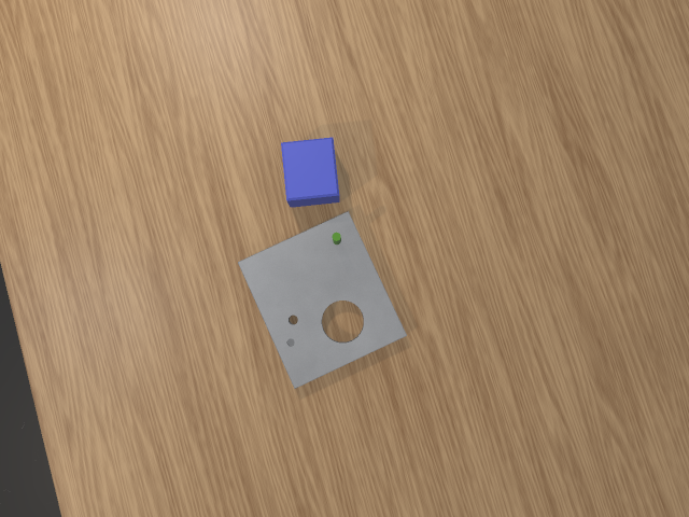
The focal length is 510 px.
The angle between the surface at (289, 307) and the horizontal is 0°.
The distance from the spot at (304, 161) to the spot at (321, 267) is 7.5 cm.
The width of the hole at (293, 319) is 0.7 cm.
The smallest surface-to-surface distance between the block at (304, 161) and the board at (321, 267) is 0.9 cm.
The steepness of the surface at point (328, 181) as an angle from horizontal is 0°.
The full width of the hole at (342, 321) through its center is 3.0 cm.
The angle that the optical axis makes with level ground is 85°.
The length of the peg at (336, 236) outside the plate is 2.2 cm.
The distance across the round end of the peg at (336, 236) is 0.6 cm.
